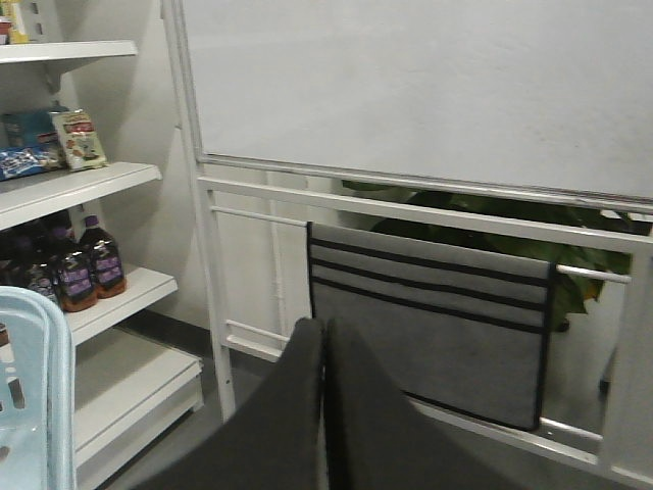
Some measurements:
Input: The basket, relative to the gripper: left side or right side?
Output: Left
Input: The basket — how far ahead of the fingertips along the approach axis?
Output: Approx. 197 millimeters
